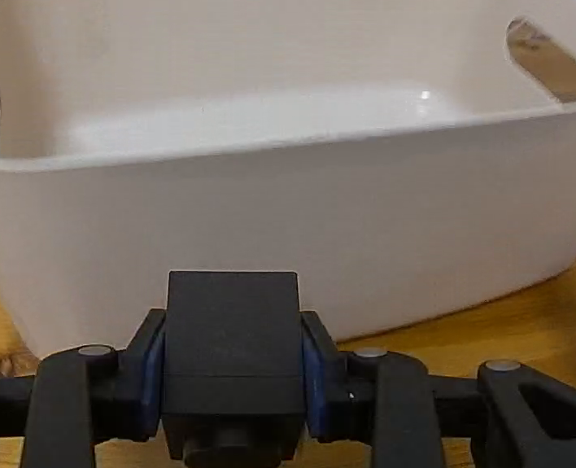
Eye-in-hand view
Find the depth of the point at (287, 171). Answer: Approximately 15.8 cm.
What distance is the point at (185, 28) from the camera at? Answer: Depth: 32.4 cm.
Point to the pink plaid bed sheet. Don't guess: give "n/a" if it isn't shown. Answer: n/a
